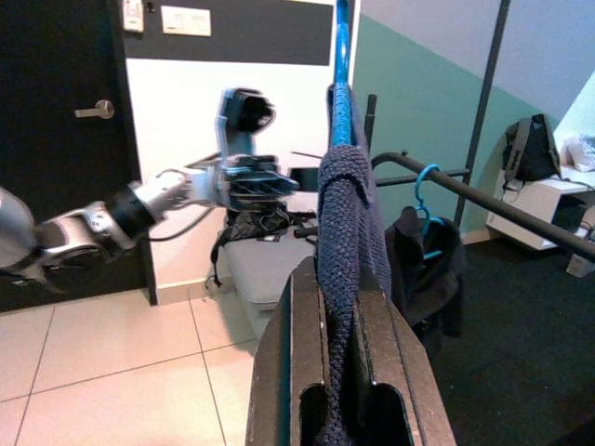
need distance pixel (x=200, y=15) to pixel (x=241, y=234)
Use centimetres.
72.7 cm
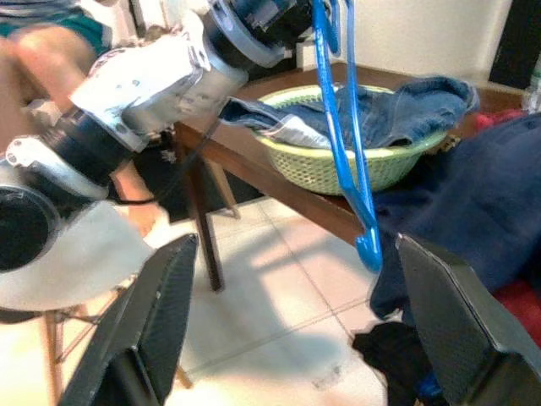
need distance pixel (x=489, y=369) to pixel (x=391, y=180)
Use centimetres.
41.6 cm
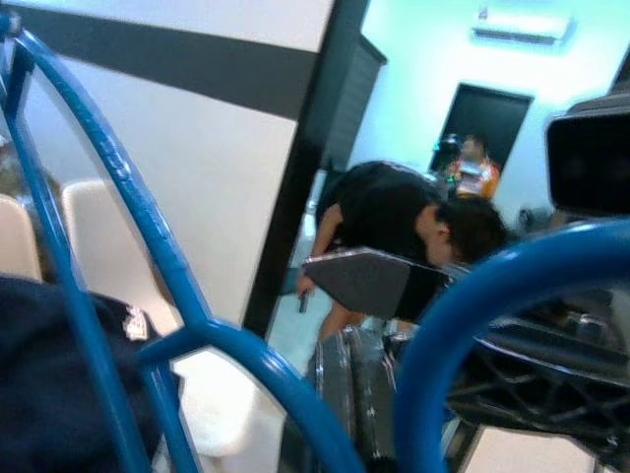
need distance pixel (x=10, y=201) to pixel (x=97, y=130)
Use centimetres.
82.7 cm
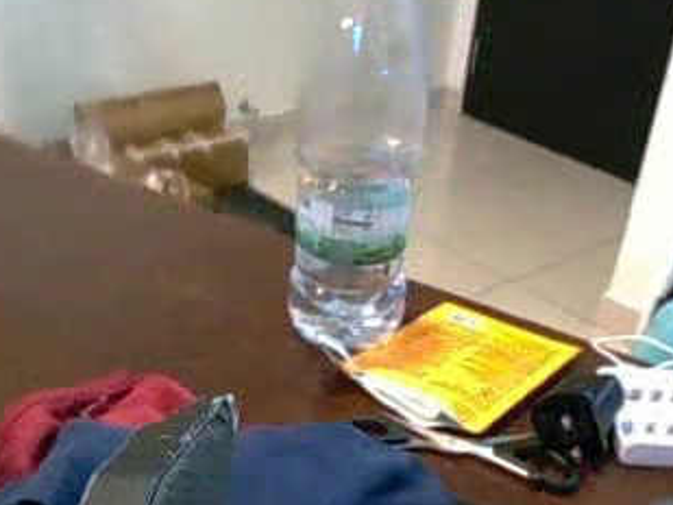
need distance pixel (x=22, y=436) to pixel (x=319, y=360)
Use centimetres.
18.7 cm
